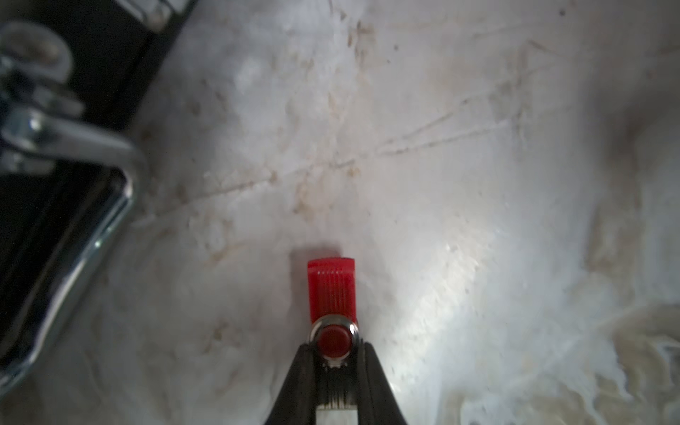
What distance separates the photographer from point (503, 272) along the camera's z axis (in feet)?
0.305

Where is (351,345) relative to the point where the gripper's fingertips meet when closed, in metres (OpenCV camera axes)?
(0.005, -0.010, -0.013)

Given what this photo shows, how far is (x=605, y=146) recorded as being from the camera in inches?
3.49

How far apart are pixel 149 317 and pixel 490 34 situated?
15.9cm

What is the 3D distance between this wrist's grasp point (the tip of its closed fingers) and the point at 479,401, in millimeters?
63

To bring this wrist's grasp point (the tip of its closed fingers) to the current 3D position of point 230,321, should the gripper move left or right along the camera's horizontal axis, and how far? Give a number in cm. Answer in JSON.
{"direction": "left", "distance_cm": 4.1}

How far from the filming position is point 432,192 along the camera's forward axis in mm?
89

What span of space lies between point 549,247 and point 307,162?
3.86 inches

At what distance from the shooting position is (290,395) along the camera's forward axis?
0.067 meters

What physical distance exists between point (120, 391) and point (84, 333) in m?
0.026

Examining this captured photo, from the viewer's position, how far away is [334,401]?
85 millimetres

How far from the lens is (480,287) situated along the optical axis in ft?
0.307

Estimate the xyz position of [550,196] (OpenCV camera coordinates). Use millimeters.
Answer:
(81, -8, 90)

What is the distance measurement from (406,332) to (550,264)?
2.44 inches

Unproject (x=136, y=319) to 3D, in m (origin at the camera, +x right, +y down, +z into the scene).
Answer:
(-0.077, 0.036, 0.092)

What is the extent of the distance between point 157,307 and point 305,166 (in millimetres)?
76

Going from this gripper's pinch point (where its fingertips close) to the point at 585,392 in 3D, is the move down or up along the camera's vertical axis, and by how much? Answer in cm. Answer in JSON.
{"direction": "down", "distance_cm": 1.8}

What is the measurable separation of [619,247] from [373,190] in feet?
0.326

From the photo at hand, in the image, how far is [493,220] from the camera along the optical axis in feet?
0.298

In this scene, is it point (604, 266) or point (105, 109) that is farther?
point (604, 266)

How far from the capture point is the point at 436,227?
0.297 ft

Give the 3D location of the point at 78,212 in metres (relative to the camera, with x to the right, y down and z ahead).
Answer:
(-0.083, -0.002, 0.077)

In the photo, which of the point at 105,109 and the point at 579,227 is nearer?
the point at 105,109

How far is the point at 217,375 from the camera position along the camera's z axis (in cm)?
9.5
